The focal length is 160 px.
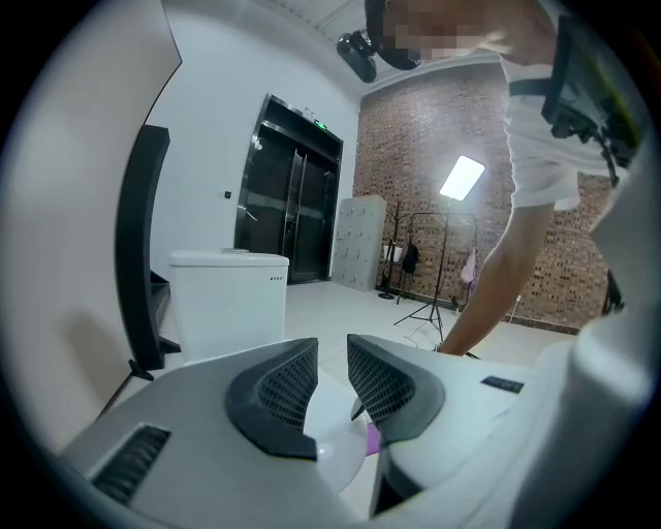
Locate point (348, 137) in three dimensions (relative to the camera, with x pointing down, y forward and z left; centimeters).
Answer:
(-301.4, 322.2, -40.5)

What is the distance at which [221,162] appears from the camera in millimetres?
1631

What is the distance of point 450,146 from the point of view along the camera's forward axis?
2027 millimetres

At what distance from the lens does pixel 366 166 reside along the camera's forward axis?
3291mm

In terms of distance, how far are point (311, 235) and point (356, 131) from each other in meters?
3.096

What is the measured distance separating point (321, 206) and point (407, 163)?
6.472 feet

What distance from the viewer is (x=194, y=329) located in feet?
1.072

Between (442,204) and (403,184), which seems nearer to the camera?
(442,204)

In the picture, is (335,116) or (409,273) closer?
(409,273)

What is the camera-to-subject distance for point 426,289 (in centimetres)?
244.6

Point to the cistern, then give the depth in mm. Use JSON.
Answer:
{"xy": [227, 301], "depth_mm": 387}

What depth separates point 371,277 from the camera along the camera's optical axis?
2.928 m

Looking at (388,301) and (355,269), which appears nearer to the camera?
(388,301)

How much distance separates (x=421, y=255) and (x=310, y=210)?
2267mm

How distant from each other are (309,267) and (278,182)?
1735 millimetres

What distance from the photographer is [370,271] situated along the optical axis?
2.859m

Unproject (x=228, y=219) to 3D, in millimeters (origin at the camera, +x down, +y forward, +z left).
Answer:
(-568, 1870, 1410)

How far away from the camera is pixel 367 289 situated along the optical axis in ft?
9.500
